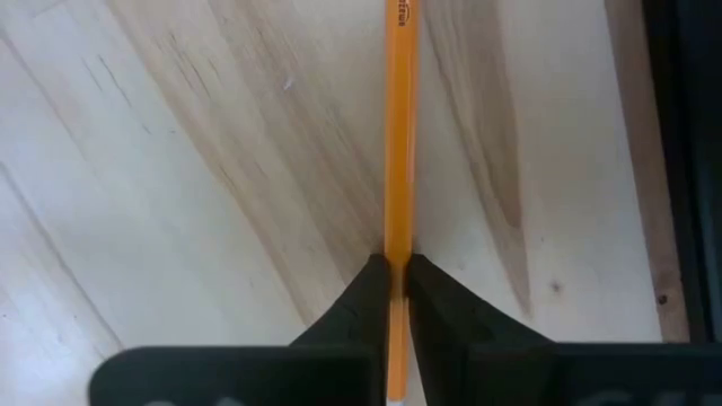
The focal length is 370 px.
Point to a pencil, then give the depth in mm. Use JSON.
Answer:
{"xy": [397, 134], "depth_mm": 89}

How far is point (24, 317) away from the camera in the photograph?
11.0 cm

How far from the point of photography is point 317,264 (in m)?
0.103

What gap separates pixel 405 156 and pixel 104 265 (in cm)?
9.0

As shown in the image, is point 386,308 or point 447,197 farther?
point 447,197

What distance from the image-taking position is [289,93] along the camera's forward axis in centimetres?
8.7

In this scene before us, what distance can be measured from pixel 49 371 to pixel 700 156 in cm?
19.5

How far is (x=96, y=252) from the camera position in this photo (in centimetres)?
10.2

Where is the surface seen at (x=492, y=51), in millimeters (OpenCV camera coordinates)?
(30, -35, 84)

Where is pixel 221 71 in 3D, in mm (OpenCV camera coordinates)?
(-33, -31, 86)

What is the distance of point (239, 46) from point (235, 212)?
0.041m

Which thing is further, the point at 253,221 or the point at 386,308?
the point at 253,221

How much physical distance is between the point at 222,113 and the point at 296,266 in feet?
0.147

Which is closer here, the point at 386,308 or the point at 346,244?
the point at 386,308

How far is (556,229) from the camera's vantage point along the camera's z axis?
0.098 m

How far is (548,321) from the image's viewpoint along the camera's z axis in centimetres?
10.8

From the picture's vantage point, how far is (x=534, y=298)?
106 mm

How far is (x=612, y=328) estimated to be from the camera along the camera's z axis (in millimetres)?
109
